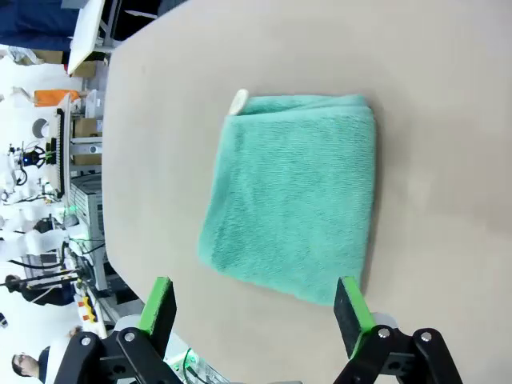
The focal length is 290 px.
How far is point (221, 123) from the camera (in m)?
0.345
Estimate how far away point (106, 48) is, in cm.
109.0
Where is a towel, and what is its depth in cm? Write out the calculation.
Pixel: (292, 196)
Opposite edges: (274, 289), (313, 95)
Apparent size = √((313 - 274)² + (289 - 95)²) = 198 px
Physical size ≈ 19.4 cm
Depth = focal length · physical size / apparent size = 290 · 19.4 / 198 = 28.4 cm
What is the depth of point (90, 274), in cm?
156.6
